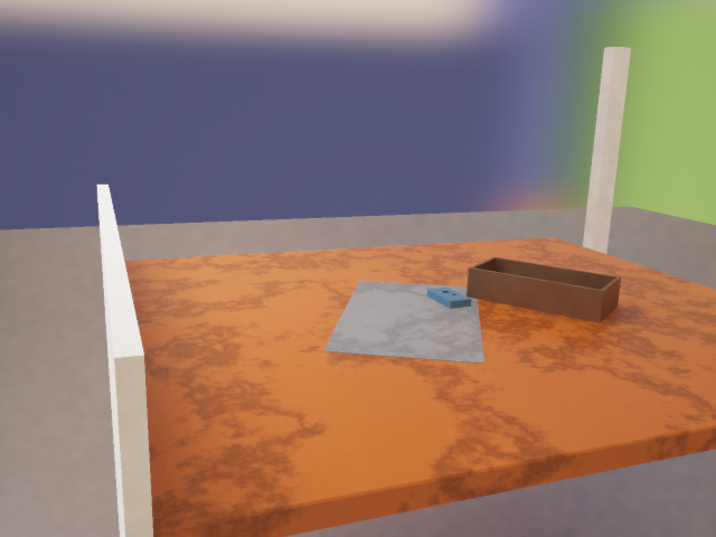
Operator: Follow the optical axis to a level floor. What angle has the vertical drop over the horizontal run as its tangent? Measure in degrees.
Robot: 14 deg
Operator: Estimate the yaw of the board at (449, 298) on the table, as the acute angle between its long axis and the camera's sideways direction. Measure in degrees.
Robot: 66 deg
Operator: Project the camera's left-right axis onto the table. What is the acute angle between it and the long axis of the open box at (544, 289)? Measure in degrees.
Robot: 34 deg
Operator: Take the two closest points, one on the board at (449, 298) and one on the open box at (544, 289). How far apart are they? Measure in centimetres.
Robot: 2.3 cm
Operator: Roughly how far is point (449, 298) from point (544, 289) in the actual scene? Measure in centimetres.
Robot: 15.1 cm
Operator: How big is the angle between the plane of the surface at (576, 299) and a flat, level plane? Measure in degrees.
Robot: 90 deg
